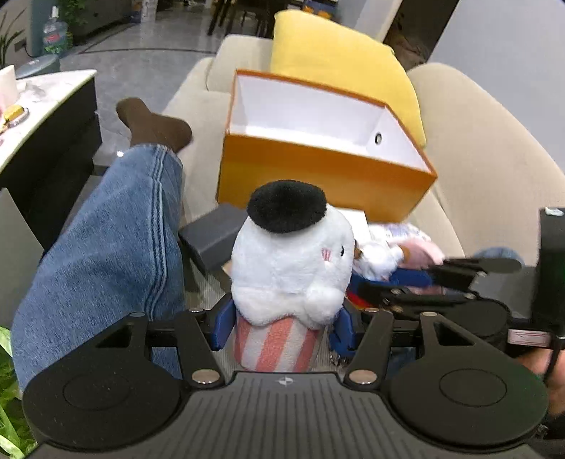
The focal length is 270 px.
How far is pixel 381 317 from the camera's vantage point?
3.66 inches

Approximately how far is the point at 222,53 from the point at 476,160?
69.2 centimetres

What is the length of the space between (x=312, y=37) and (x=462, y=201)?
20.94 inches

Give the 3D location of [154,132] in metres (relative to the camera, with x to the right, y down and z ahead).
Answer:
(-0.201, -0.153, 0.369)

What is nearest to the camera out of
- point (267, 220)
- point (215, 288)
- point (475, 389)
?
point (475, 389)

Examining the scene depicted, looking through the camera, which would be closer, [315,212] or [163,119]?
[315,212]

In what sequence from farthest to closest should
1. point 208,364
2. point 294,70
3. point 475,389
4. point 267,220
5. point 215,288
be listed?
point 294,70, point 215,288, point 267,220, point 208,364, point 475,389

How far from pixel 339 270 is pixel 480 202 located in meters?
0.546

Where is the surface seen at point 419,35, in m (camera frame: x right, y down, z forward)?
(1.694, -2.458, 2.380)

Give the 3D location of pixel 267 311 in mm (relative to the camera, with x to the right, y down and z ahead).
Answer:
(-6, 36, 114)

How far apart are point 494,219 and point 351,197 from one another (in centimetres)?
35.2

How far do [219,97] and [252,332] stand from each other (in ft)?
1.762

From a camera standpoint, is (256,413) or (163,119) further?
(163,119)

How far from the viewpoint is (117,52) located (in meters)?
1.585

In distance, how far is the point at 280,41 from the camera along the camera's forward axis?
1.715ft

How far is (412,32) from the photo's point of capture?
2370 mm

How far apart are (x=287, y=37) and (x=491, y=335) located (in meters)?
0.671

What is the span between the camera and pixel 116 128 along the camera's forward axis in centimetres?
101.4

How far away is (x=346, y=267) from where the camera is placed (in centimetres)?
11.7

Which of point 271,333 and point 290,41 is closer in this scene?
point 271,333

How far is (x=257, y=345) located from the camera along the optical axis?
11.9 centimetres

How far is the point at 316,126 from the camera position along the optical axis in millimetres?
487

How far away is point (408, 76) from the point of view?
697 mm
